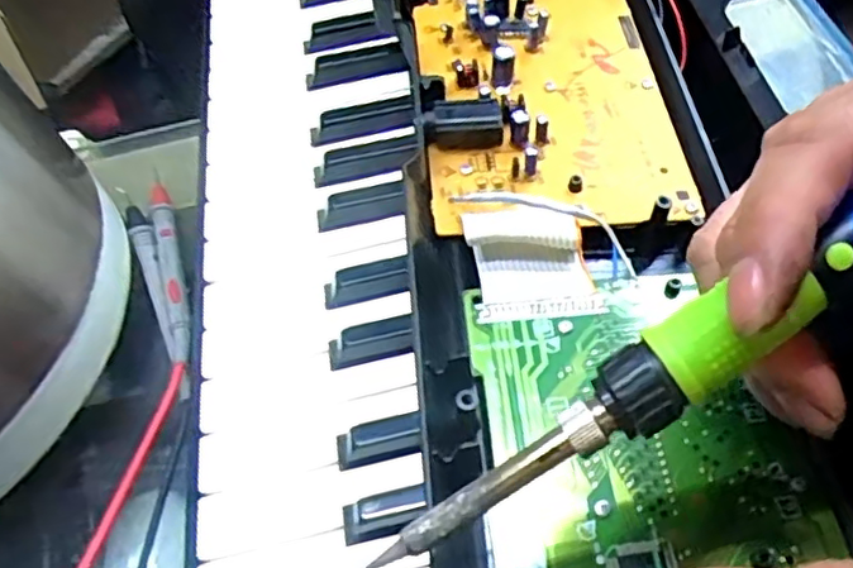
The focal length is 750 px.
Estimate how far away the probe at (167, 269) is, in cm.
38.0
